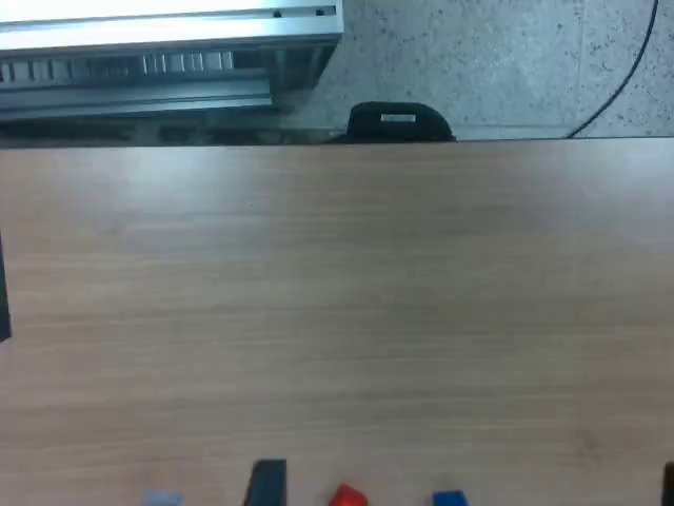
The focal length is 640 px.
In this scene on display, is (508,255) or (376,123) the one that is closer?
(508,255)

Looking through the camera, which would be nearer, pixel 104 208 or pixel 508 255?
pixel 104 208

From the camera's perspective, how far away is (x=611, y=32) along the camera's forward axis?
4.054 feet

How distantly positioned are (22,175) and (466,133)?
899 mm

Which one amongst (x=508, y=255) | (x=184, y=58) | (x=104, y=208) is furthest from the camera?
(x=184, y=58)

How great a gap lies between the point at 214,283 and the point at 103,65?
26.13 inches

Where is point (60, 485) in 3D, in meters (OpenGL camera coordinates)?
(-0.233, -0.195, -0.550)

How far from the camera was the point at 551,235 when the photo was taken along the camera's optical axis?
1.810 ft

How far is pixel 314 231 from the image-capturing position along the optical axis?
0.534 m

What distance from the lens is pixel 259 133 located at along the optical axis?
120.4 centimetres

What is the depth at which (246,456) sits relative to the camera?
56.0 centimetres

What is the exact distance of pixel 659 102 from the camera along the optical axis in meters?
1.263

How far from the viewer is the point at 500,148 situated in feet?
1.760

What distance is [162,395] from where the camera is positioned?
0.545 m

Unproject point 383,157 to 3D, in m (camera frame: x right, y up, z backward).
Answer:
(0.039, 0.080, -0.529)

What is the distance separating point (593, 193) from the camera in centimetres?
54.9

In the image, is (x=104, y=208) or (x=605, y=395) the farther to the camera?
(x=605, y=395)

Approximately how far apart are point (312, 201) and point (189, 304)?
0.437 ft

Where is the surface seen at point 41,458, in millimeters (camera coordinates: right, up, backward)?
(-247, -170, -545)

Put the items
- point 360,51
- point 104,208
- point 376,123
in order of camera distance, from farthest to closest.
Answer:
point 360,51 → point 376,123 → point 104,208

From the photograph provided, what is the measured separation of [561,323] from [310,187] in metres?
0.249

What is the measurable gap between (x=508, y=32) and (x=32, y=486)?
107.7 cm

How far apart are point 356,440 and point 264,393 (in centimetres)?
9.1
